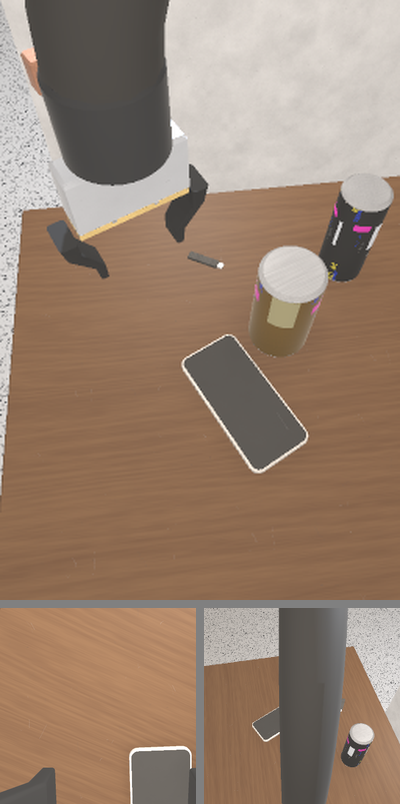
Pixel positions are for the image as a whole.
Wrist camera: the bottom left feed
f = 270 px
- camera-to-spot at pixel 158,745 distance: 30.3 cm
- depth of the phone at 159,783: 30.2 cm
- depth of the spot at pixel 171,757: 29.6 cm
- the spot at pixel 138,611 range from camera: 28.0 cm
- distance from camera to the spot at pixel 118,663: 29.0 cm
- viewer distance to the spot at pixel 142,658: 28.8 cm
- the spot at pixel 16,761 depth value: 31.7 cm
- lens-to-spot at pixel 72,677 distance: 29.6 cm
